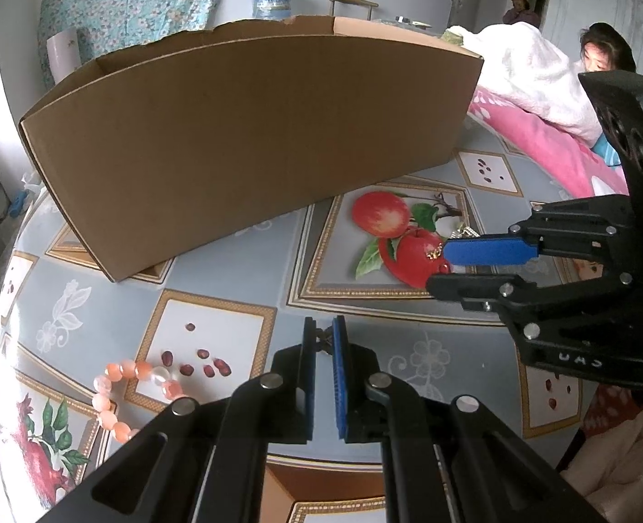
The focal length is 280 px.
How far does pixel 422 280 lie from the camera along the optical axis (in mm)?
160

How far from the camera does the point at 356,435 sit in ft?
0.223

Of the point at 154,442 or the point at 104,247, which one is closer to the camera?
the point at 154,442

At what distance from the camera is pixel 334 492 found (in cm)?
9.0

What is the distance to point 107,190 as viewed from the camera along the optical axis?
0.328 ft

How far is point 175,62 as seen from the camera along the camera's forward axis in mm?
77

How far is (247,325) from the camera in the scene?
0.136 metres

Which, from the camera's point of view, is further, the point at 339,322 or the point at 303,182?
the point at 303,182

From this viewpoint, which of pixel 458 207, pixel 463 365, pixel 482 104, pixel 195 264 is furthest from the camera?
pixel 482 104

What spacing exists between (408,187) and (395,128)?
0.056m

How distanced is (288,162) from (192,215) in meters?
0.062

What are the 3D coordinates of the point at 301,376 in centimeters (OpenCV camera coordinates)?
(-0.6, 3.7, 8.4)

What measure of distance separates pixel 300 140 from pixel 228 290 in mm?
91

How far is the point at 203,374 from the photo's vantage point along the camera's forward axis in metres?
0.118

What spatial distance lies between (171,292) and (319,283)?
0.279 ft

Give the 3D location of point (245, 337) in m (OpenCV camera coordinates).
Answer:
(-0.037, 0.038, 0.132)

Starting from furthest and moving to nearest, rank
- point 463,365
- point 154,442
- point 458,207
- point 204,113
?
point 458,207 > point 463,365 > point 204,113 > point 154,442

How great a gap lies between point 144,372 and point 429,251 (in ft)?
0.589

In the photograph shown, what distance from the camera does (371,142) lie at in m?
0.174

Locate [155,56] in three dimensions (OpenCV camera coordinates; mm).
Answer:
(-173, -214, 198)

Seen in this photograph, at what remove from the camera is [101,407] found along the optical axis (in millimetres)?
93

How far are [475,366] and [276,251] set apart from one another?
0.132 metres

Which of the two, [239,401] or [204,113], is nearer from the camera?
[239,401]
